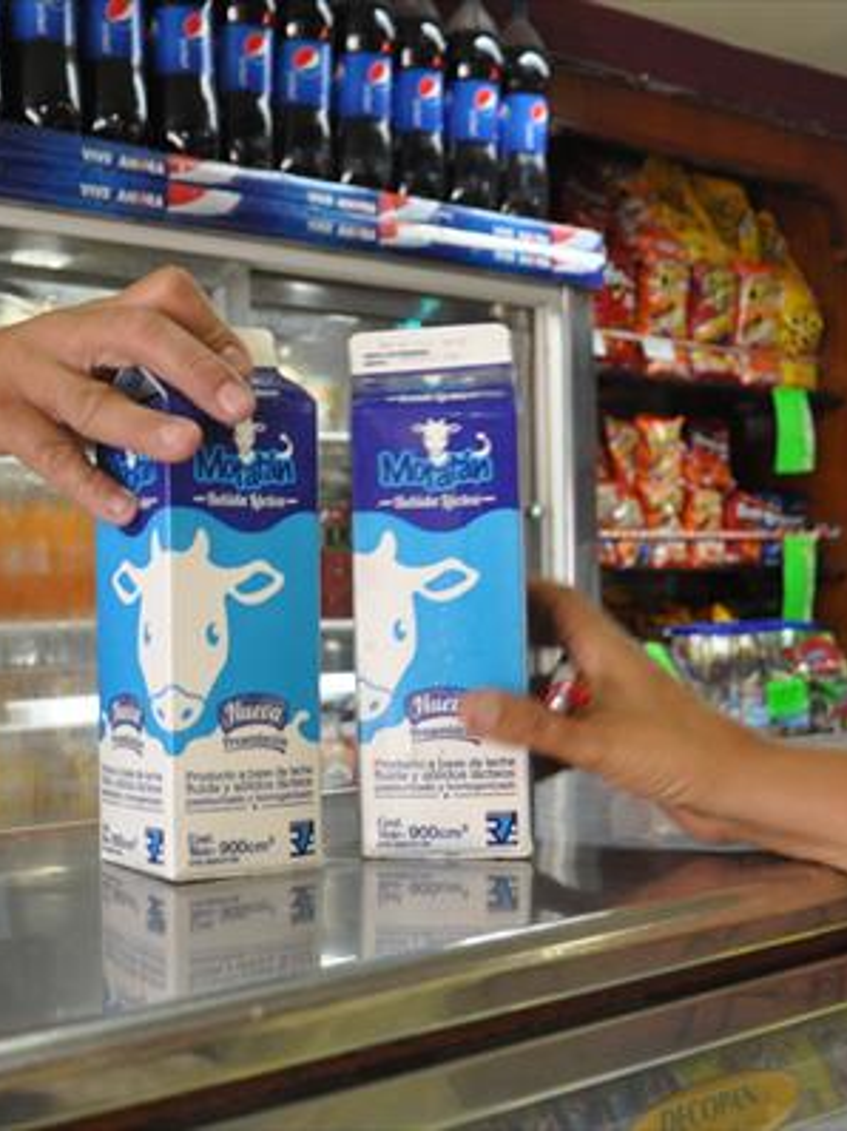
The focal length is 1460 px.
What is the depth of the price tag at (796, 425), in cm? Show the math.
Opposite edges: (792, 387), (795, 475)
Physical size ≈ 23.8 cm
Apparent size = √((795 − 792)² + (475 − 387)²) = 88 px
Distance from the camera = focal length × physical size / apparent size = 1460 × 23.8 / 88 = 394.9 cm
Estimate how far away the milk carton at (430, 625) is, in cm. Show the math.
Opposite edges: (434, 326), (444, 860)
Physical size ≈ 28.2 cm
Apparent size = √((444 − 434)² + (860 − 326)²) = 534 px
Distance from the camera = focal length × physical size / apparent size = 1460 × 28.2 / 534 = 77.1 cm
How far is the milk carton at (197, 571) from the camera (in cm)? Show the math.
Opposite edges: (245, 329), (252, 873)
Physical size ≈ 26.9 cm
Apparent size = √((252 − 245)² + (873 − 329)²) = 544 px
Distance from the camera = focal length × physical size / apparent size = 1460 × 26.9 / 544 = 72.2 cm
